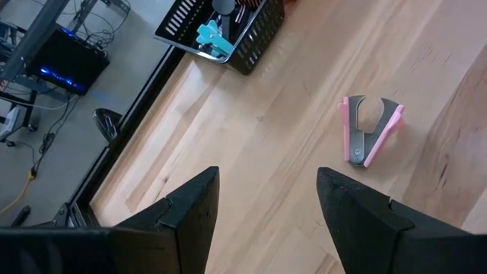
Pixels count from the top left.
If a plate must go to the left of both the pink staple remover at (369, 129) and the teal staple remover at (213, 37) in the image, which one must it go beside, the teal staple remover at (213, 37) or the pink staple remover at (369, 129)?
A) the pink staple remover
B) the teal staple remover

B) the teal staple remover

Looking from the camera, where would a wedge on the teal staple remover at (213, 37) stop it from drifting sideways into the pink staple remover at (369, 129), right or left?
A) left
B) right

B) right

